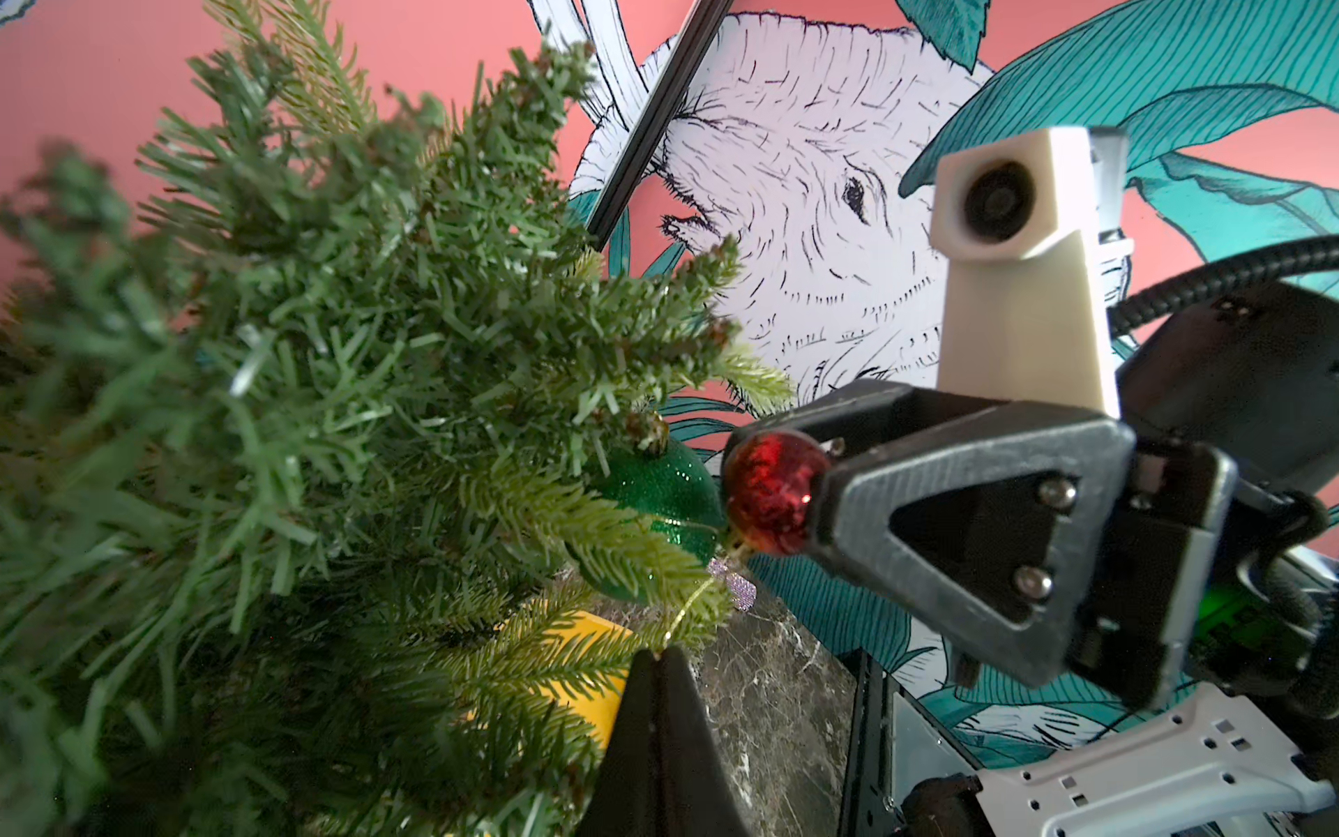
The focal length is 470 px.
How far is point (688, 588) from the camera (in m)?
0.10
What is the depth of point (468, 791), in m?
0.11
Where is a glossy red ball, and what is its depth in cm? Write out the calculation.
Pixel: (775, 492)
Opposite edges: (726, 475), (809, 502)
Size in the image = √((809 − 726)² + (502 − 475)²) = 87 px
Real size ≈ 1.9 cm
Distance = focal length × real size ÷ size in the image = 470 × 1.9 ÷ 87 = 10.3 cm
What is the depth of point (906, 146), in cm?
58.6
